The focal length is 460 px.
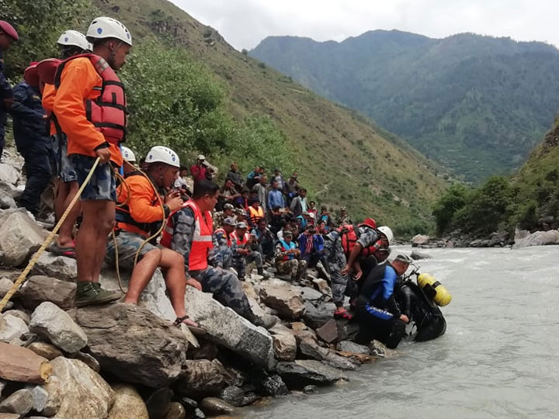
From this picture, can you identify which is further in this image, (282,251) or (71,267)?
(282,251)

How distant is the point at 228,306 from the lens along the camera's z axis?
674 centimetres

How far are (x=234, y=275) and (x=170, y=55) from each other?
25815 millimetres

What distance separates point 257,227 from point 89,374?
402 inches

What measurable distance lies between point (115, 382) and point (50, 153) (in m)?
4.31

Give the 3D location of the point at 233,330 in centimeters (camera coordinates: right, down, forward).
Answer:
(-57, 151, 584)

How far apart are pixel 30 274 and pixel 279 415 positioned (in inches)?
127

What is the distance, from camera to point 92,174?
14.7ft

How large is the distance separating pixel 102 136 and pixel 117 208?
1498 mm

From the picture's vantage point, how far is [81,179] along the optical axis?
15.3 feet

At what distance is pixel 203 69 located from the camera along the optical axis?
1355 inches

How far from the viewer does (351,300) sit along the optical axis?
32.2 feet

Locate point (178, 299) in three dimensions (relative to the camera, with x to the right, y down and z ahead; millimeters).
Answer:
(-1186, 1074, 5570)

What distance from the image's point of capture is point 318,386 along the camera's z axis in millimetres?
6467

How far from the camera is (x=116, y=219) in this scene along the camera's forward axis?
19.1 ft

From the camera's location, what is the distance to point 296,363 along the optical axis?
6719 mm

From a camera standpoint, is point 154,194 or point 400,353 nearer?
point 154,194

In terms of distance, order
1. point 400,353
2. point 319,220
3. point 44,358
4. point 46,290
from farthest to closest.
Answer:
1. point 319,220
2. point 400,353
3. point 46,290
4. point 44,358

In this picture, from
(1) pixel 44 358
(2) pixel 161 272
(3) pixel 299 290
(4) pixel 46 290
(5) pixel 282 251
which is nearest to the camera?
(1) pixel 44 358

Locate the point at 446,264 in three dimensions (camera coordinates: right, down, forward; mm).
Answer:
(7850, 2617, 21395)

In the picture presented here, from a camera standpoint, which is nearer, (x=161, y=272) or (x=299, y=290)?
(x=161, y=272)

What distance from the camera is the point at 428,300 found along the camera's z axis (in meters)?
9.29

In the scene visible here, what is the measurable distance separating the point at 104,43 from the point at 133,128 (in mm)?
14880
